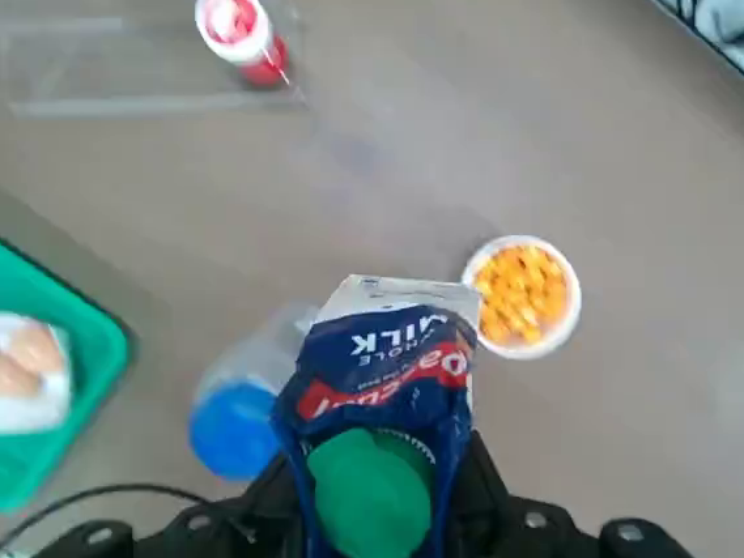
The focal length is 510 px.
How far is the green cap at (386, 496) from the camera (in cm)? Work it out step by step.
Physical size ≈ 2.5 cm
Edges: (315, 496), (430, 496)
Size in the image = 430 − 315 = 115 px
Depth = focal length × physical size / size in the image = 510 × 2.5 / 115 = 11.1 cm
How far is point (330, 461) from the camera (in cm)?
10.8
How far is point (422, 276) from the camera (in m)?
0.56
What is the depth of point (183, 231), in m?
0.54
